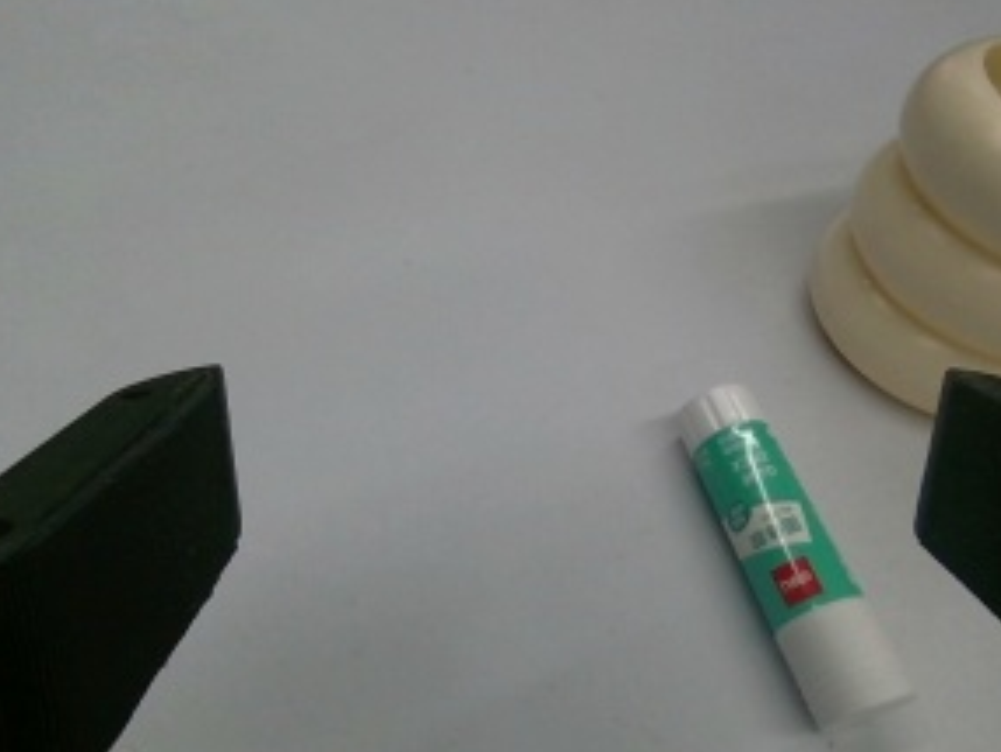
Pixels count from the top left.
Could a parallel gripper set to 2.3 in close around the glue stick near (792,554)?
yes
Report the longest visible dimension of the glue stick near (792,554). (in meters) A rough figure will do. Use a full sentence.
The maximum extent of the glue stick near (792,554) is roughly 0.10 m.
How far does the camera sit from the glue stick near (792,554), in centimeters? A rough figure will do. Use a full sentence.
In this image, the depth of the glue stick near (792,554) is roughly 20 cm.
